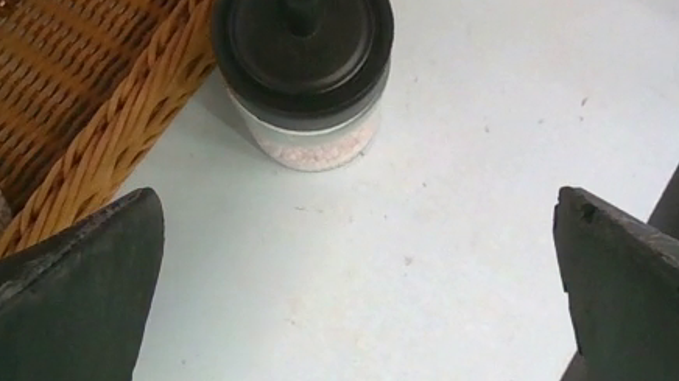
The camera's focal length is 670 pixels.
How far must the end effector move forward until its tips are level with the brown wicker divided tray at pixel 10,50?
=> 15.1 cm
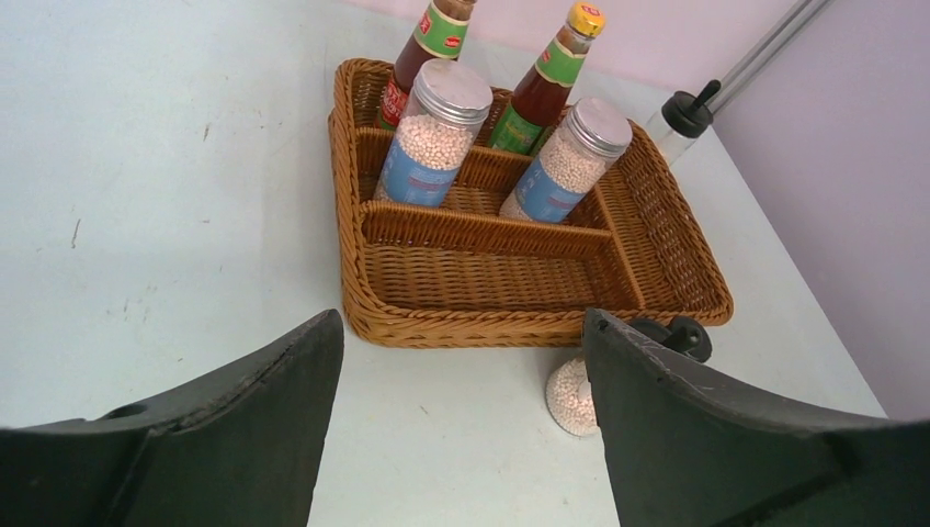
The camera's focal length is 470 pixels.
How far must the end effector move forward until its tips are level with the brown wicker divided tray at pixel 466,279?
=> 18.9 cm
